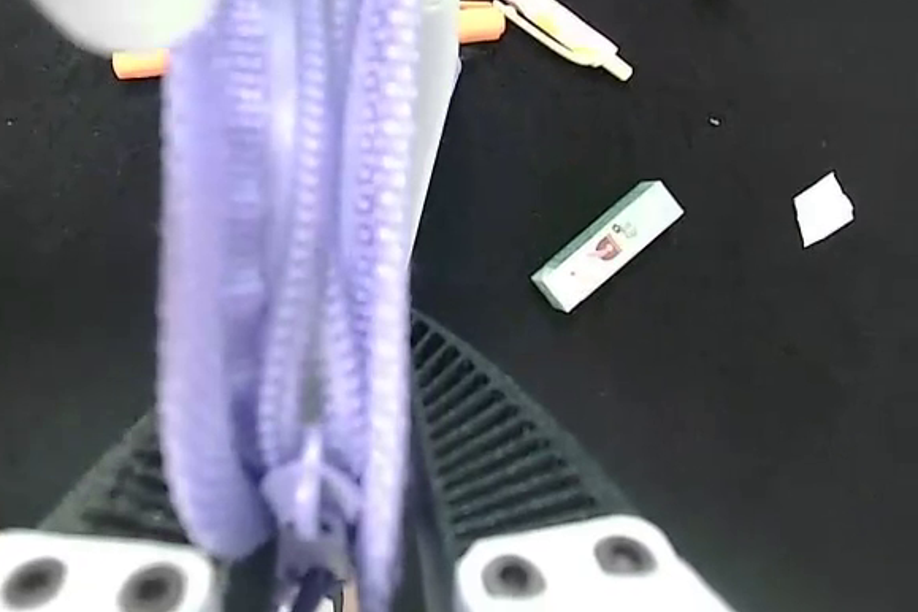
The thing near column 473, row 24 and the thing near column 541, row 13: distance? (Unit: m) Digits only.
0.026
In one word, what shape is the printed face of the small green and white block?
rectangular
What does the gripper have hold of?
a purple zippered pouch
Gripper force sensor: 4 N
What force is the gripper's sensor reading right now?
4 N
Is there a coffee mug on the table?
no
